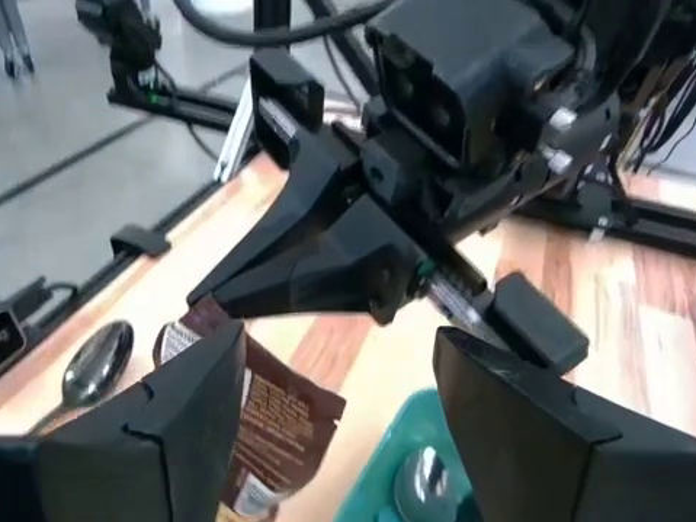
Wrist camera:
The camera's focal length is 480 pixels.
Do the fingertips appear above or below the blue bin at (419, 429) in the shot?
above

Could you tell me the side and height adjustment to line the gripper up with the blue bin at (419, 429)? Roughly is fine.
68 mm right / 151 mm down

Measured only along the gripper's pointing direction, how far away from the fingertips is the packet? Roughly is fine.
34 mm

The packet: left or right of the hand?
left

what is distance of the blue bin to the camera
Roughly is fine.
306 mm

